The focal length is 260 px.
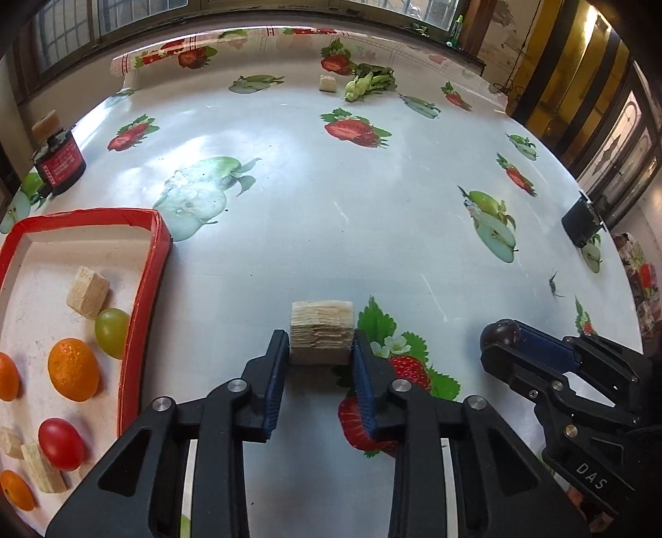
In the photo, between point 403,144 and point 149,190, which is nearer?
point 149,190

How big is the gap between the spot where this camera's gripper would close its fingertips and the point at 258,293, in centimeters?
4.1

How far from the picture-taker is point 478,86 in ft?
1.277

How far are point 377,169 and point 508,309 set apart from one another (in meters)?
0.162

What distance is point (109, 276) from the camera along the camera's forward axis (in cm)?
12.7

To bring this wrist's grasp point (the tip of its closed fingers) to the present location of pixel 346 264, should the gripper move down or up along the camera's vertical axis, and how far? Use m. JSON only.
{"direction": "up", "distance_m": 0.039}

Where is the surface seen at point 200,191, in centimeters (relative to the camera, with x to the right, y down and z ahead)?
(-9.0, -6.1, 17.3)

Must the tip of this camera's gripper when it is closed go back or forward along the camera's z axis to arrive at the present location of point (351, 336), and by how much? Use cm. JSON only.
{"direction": "back", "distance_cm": 2.3}

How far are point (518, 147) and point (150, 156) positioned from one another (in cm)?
60.6

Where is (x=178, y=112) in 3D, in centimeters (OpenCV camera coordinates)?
(-17.7, -20.1, 24.0)

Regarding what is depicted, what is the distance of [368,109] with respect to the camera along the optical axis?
0.280 metres

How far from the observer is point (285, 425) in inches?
4.21

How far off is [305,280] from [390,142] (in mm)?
192

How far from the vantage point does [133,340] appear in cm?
9.2

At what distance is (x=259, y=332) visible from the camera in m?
0.129

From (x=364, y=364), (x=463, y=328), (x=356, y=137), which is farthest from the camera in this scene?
(x=356, y=137)

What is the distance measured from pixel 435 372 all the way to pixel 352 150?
0.652 ft

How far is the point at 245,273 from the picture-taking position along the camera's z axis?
0.144m

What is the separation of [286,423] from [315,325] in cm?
5.3

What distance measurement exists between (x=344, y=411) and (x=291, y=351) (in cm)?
4.4

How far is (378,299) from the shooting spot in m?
0.147

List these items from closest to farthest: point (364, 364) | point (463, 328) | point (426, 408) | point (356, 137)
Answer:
point (426, 408), point (364, 364), point (463, 328), point (356, 137)

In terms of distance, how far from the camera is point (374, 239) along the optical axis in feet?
0.553

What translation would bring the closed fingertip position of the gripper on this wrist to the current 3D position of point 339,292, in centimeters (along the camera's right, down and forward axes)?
(1.2, -2.2, 1.5)

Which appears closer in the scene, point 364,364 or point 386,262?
point 364,364

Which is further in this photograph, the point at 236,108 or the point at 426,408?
the point at 236,108

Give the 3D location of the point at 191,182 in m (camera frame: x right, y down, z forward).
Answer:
(-0.101, -0.071, 0.177)
